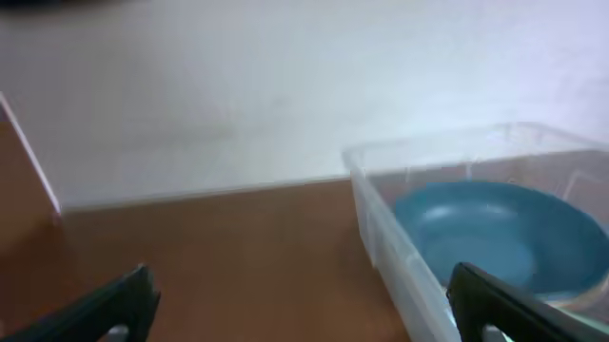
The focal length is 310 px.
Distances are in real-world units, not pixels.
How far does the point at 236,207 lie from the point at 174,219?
0.12 metres

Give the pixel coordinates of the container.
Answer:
(381,233)

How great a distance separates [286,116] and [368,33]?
8.36 inches

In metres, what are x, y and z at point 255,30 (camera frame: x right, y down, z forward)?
(-0.090, -0.252, 0.549)

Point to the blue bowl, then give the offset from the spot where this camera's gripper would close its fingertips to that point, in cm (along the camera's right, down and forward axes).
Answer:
[495,233], offset (23.9, 4.3, 28.9)

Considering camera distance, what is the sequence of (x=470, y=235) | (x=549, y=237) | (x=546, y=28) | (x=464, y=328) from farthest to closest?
(x=546, y=28)
(x=470, y=235)
(x=549, y=237)
(x=464, y=328)

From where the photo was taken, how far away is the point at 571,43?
557mm

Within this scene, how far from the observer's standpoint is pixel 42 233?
0.60 meters

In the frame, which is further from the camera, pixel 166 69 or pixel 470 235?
pixel 166 69

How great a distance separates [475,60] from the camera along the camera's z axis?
0.57 metres

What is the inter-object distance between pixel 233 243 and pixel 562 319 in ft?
1.53

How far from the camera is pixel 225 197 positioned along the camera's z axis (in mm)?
648

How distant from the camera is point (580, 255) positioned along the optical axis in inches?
11.97

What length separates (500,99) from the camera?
600mm

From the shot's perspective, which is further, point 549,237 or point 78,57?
point 78,57

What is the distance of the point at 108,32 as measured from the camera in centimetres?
54.9

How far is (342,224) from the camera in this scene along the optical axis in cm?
50.3

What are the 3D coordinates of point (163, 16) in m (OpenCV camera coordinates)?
(-0.251, -0.274, 0.539)

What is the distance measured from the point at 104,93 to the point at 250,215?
37.0 cm
